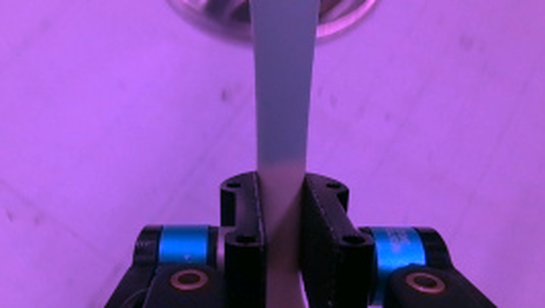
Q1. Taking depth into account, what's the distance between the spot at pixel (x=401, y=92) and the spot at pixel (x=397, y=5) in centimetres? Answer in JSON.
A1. {"answer_cm": 6.4}

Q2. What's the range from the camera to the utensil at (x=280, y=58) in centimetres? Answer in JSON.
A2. {"answer_cm": 8.7}

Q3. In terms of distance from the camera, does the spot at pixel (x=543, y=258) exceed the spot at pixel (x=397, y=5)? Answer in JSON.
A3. {"answer": false}

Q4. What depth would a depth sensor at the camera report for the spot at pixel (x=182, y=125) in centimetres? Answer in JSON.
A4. {"answer_cm": 23.5}

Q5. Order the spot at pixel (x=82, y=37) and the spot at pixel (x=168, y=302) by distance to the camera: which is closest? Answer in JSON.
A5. {"answer": "spot at pixel (x=168, y=302)"}

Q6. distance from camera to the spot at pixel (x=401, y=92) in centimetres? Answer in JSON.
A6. {"answer_cm": 25.6}

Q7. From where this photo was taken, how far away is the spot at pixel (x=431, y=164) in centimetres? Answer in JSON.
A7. {"answer_cm": 23.7}

